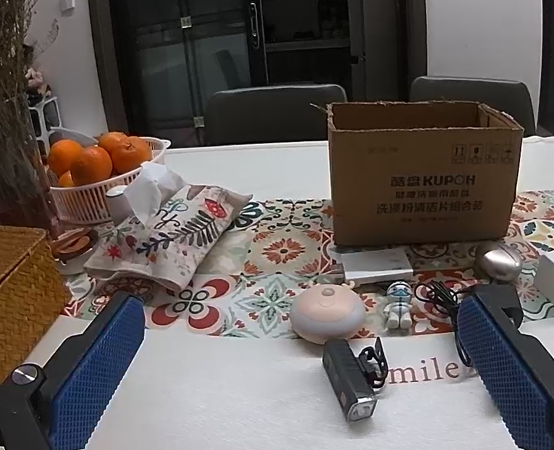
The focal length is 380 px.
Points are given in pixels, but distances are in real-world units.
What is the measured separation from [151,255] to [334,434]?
0.886 feet

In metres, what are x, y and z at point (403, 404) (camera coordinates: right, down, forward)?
(0.098, 0.146, 0.269)

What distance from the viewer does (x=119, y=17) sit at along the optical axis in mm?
1570

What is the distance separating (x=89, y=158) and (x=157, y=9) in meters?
1.390

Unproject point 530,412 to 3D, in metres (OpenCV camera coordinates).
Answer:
(0.055, 0.044, 0.064)

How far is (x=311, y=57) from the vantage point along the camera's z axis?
298.2cm

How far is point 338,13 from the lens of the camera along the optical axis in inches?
109.58

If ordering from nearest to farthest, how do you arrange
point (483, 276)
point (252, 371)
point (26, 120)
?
point (252, 371)
point (483, 276)
point (26, 120)

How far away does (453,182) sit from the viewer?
396 mm

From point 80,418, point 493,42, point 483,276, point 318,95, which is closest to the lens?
point 80,418

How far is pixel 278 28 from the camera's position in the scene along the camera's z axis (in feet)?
9.587

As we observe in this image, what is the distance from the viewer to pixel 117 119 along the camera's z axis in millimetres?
1777

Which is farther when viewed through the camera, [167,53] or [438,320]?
[167,53]

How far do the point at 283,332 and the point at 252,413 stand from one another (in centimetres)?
9.5

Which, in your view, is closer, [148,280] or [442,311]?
[442,311]

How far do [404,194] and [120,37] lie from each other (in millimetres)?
1778

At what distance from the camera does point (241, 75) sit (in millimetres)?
1670

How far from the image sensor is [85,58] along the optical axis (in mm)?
1596

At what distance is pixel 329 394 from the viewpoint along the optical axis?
28.9 cm

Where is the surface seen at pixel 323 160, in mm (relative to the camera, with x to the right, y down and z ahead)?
(90, -125, 730)

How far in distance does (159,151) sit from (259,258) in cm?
35.8

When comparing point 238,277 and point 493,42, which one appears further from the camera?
point 493,42

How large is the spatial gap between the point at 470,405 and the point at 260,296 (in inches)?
9.49
